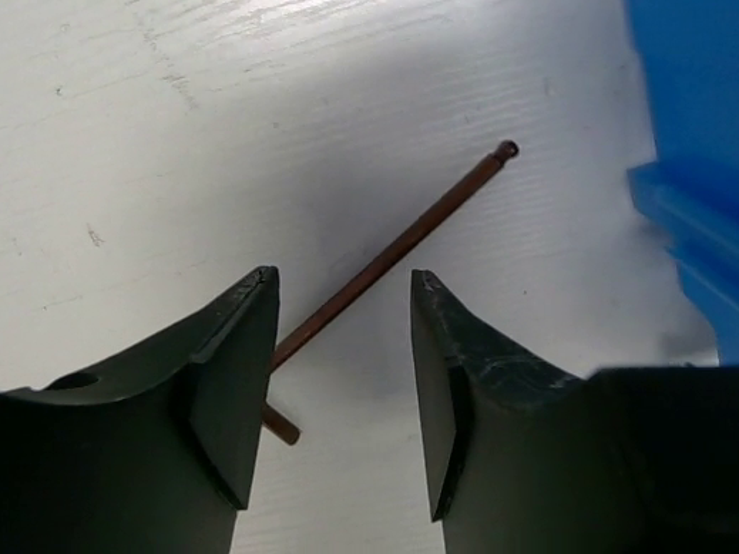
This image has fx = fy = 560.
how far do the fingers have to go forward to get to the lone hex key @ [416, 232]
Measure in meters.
0.039 m.
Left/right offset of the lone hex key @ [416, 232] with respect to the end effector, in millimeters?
24 mm right.
